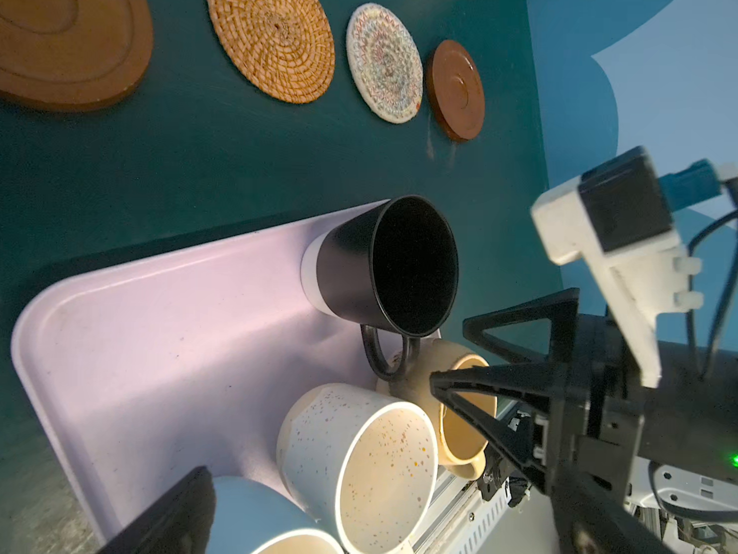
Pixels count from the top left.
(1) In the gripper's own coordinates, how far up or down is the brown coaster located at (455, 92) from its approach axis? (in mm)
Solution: Up: 100 mm
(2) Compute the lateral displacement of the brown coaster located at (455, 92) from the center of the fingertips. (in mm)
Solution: Right: 99 mm
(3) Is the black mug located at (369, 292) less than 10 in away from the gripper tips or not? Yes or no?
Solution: Yes
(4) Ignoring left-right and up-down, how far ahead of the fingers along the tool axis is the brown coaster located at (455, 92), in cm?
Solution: Roughly 41.0 cm
